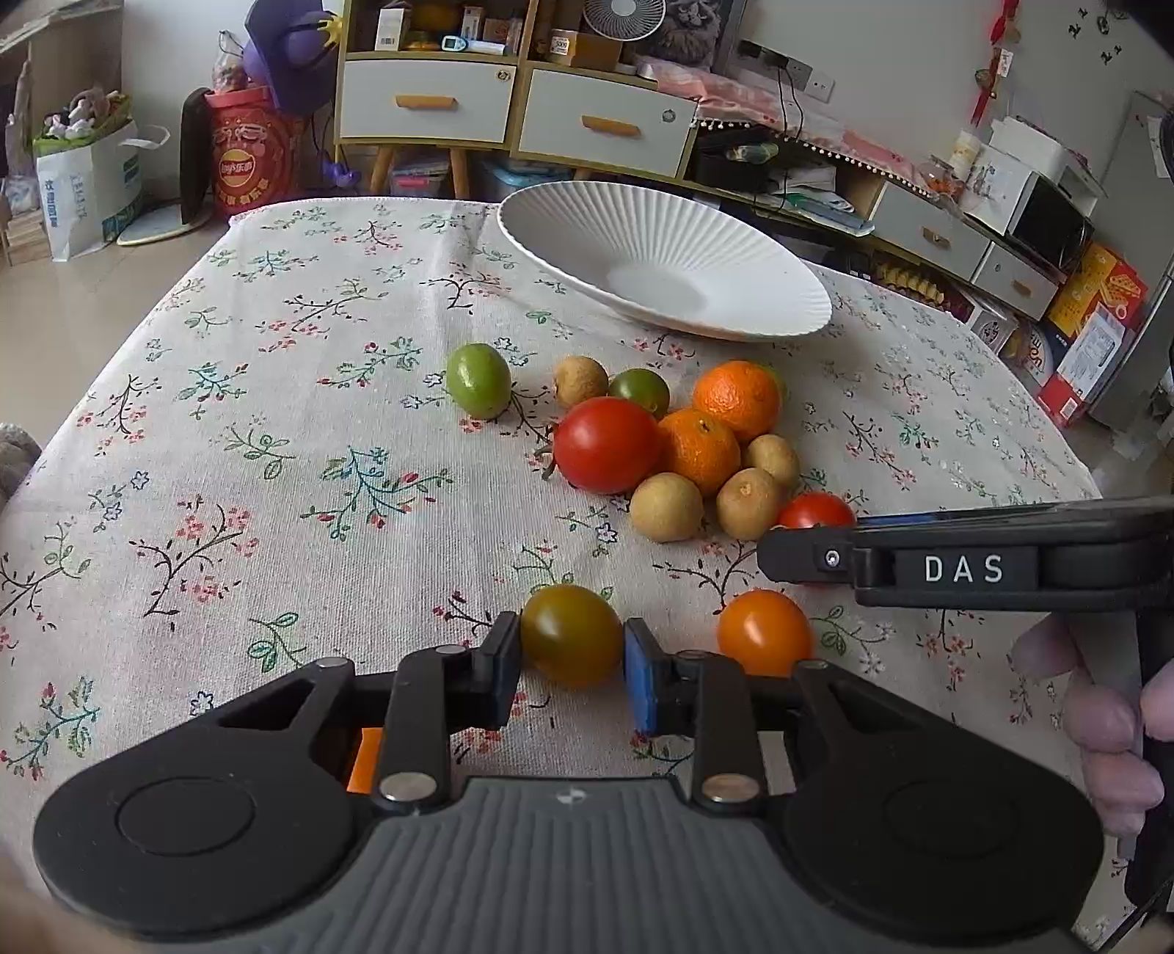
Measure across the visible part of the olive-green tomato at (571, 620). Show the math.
Physical size ~ 3.0 cm
Edges: (569, 583), (575, 690)
Apparent size = sqrt((575 - 569)**2 + (690 - 583)**2) = 107 px
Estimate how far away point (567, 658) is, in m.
0.139
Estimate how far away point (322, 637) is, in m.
0.151
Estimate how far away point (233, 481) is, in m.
0.179
